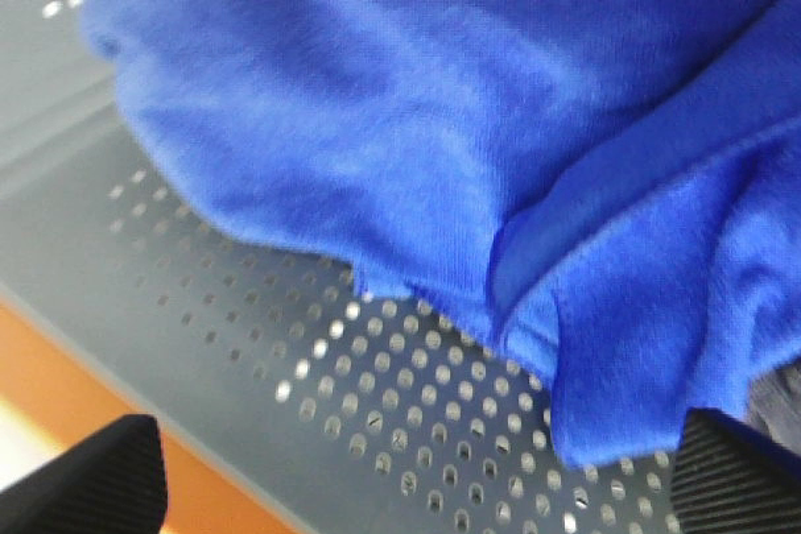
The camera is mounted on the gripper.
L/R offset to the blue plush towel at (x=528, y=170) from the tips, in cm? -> right by 3.4 centimeters
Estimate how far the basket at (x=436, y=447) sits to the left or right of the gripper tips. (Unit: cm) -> right by 0.7 centimeters
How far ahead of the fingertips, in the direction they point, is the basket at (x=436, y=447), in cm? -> about 8.4 centimeters
